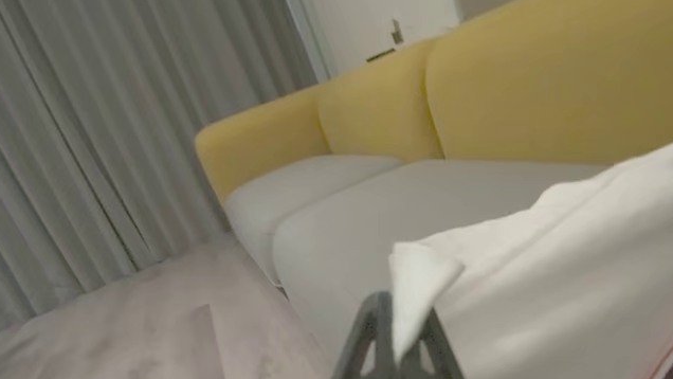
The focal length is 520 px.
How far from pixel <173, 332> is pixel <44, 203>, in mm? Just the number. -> 1705
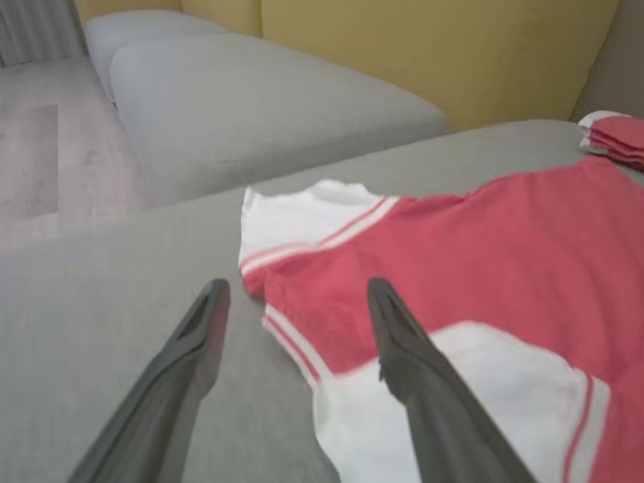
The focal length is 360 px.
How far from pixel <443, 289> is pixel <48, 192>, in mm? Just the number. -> 1252
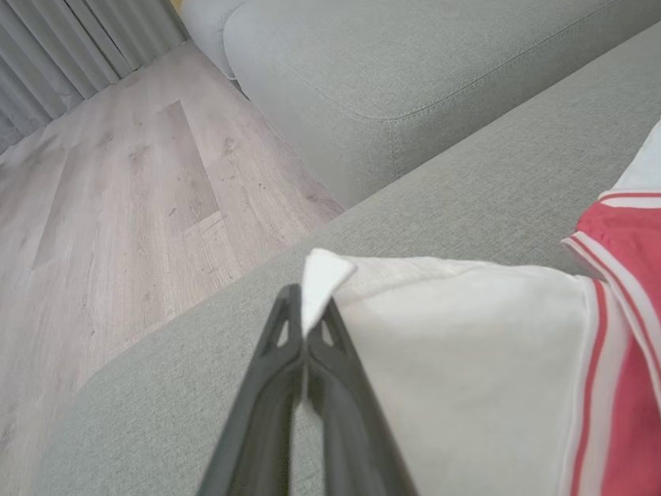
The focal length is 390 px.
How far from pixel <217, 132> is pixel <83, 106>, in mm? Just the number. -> 1980
